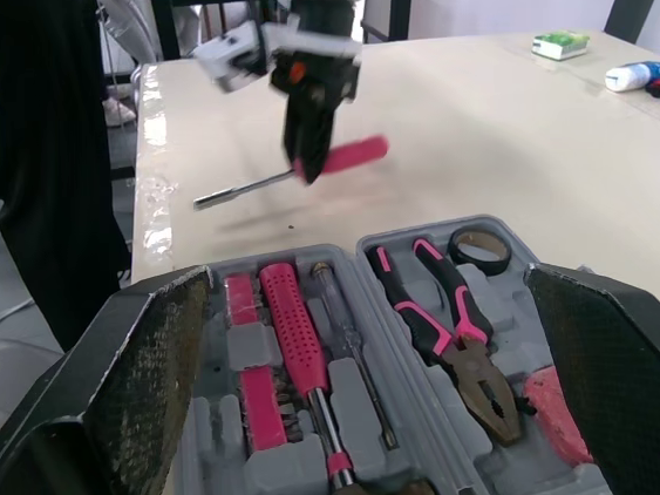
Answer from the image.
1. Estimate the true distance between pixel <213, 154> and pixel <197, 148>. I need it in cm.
roughly 2.4 cm
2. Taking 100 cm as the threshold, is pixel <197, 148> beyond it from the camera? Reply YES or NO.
NO
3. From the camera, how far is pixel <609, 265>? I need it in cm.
roughly 34.9 cm
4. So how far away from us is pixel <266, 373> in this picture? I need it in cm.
roughly 24.9 cm
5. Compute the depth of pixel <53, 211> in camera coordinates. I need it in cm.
roughly 77.3 cm
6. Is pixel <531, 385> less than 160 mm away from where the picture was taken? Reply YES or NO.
NO
